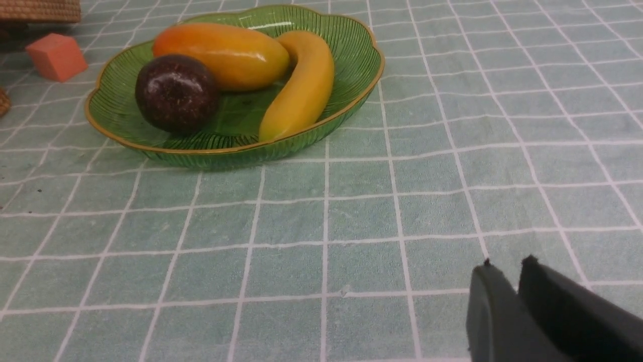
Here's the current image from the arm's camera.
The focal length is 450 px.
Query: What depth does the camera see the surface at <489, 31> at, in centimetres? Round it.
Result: 48 cm
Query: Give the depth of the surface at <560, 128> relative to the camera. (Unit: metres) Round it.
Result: 0.35 m
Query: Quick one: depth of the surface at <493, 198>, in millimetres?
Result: 304 mm
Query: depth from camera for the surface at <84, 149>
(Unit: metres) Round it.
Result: 0.39 m
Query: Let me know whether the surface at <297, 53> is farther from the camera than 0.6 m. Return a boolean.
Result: False
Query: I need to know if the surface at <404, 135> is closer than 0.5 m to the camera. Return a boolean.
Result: True
